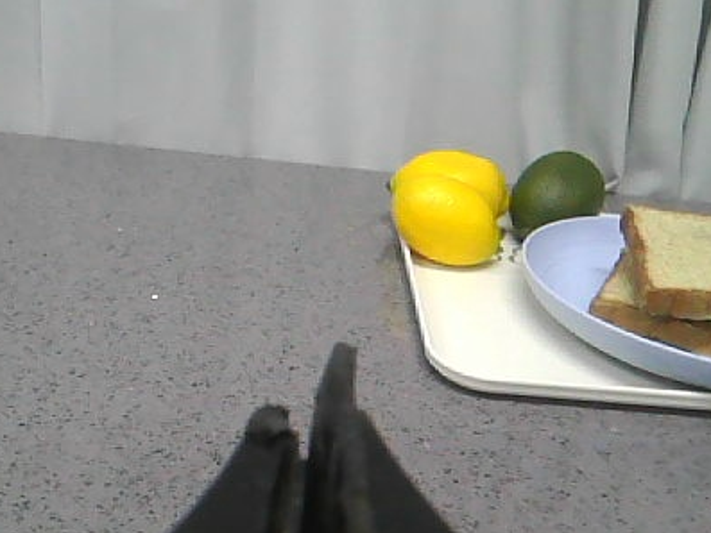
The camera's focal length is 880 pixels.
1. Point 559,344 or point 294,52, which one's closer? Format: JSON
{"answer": "point 559,344"}
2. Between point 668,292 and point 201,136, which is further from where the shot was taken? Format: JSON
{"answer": "point 201,136"}
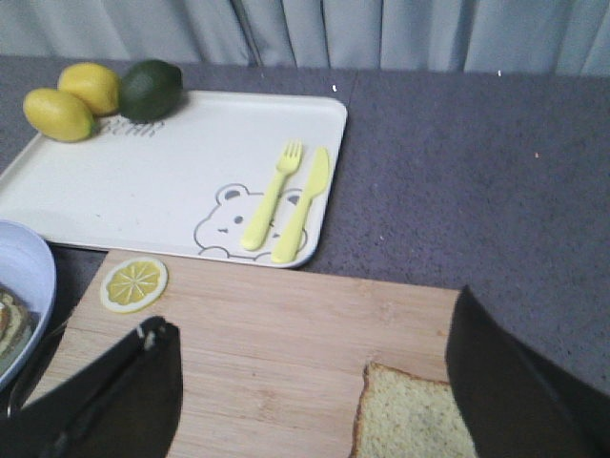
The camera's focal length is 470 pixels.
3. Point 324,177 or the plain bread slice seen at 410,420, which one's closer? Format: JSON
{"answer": "plain bread slice seen at 410,420"}
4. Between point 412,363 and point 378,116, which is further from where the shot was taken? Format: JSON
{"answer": "point 378,116"}
